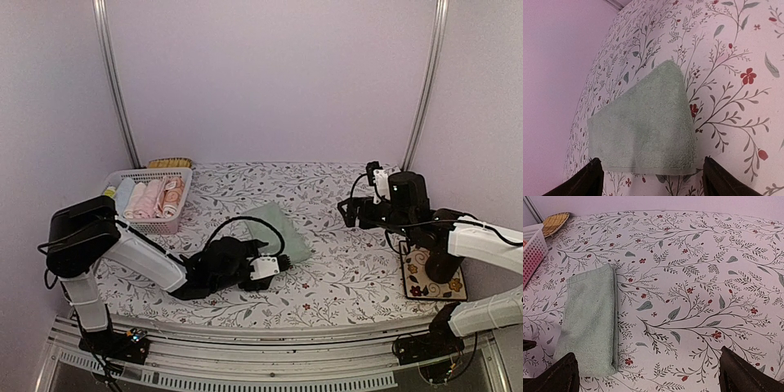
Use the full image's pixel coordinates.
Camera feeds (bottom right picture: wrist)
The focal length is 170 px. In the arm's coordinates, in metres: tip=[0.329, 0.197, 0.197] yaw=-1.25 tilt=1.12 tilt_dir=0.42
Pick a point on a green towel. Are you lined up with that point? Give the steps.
Green towel: at (589, 317)
Where the gripper would land, going straight down: (672, 378)
Error right in the picture ≈ -0.156 m
Error up in the picture ≈ 0.119 m
Picture right, in the arm's axes = (cos(yaw), sin(yaw)) = (cos(-1.25), sin(-1.25)) = (0.315, -0.949)
Picture up, in the arm's axes = (-sin(yaw), cos(yaw)) = (0.949, 0.315)
Move = error right * picture right + error up * picture up = -0.156 * (0.315, -0.949) + 0.119 * (0.949, 0.315) = (0.064, 0.186) m
Target = tip + move = (0.329, 0.197) + (0.064, 0.186) = (0.393, 0.383) m
Distance to move = sqrt(0.064^2 + 0.186^2) = 0.197 m
Lined up (within 0.02 m)? 0.197 >= 0.02, so no
